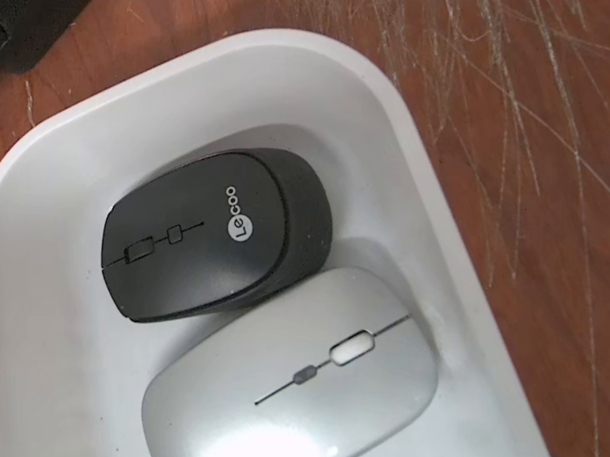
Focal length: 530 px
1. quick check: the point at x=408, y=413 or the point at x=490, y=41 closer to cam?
Of the point at x=408, y=413 and the point at x=490, y=41, the one in front from the camera's view is the point at x=408, y=413.
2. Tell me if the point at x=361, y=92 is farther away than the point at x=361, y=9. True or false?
False.
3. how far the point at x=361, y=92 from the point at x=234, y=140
Straight-line distance, the point at x=361, y=92 to the point at x=234, y=140: 69 mm.
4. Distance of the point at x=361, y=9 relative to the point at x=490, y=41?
A string stretched from the point at x=490, y=41 to the point at x=361, y=9 would measure 53 mm.
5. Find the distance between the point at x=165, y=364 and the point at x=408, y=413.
Going straight from the point at x=165, y=364 to the point at x=408, y=413 covers 96 mm.
